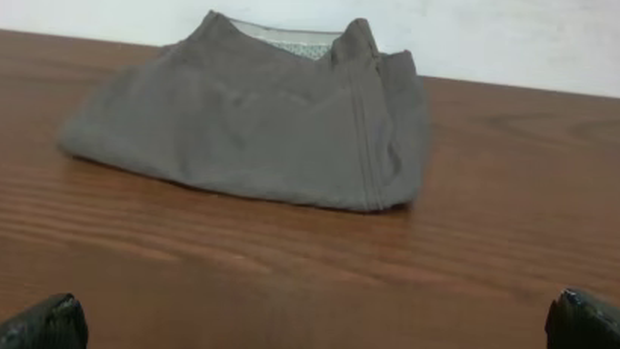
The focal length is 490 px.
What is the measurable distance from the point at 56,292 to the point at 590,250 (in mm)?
370

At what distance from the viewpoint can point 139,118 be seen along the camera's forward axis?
40.0 cm

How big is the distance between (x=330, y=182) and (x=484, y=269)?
12.7 centimetres

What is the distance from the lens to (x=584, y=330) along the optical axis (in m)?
0.084

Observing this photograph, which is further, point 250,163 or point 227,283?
point 250,163

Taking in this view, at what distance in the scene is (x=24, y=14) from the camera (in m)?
0.602

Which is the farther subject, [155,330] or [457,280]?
[457,280]

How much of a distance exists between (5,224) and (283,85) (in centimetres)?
27.1

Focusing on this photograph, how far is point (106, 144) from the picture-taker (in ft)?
1.259

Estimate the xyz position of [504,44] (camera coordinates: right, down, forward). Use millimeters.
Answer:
(228, -153, 563)

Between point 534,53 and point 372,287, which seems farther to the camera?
point 534,53

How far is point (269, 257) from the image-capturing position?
338 mm

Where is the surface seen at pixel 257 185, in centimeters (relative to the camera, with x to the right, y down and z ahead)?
(-4.0, 0.8, 37.7)

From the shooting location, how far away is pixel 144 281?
31.3 centimetres

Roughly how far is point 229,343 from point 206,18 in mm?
381

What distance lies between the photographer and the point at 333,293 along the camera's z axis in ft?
1.037

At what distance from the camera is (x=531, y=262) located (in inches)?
13.85

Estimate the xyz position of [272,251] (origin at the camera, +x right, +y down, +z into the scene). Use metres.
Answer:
(-0.025, 0.053, 0.343)

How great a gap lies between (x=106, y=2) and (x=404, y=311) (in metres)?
0.503

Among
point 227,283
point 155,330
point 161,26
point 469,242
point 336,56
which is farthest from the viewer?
point 161,26

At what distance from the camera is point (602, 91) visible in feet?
1.917

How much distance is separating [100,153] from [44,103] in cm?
14.3

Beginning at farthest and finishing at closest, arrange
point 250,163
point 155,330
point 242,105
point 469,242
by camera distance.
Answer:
point 242,105, point 250,163, point 469,242, point 155,330
